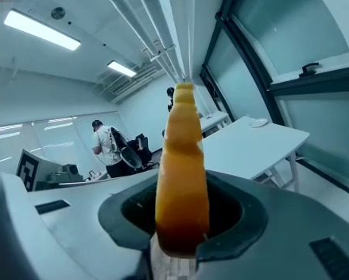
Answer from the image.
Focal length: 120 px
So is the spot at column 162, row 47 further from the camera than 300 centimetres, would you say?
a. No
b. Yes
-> a. No
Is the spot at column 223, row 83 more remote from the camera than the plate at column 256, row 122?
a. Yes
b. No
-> a. Yes
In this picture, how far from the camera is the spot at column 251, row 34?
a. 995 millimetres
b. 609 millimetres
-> b. 609 millimetres
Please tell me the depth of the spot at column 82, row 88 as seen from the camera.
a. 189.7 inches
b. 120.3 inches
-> b. 120.3 inches
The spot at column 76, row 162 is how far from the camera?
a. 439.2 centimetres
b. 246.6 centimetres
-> b. 246.6 centimetres
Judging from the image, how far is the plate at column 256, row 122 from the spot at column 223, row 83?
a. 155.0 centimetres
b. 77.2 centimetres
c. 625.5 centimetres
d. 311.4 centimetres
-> a. 155.0 centimetres
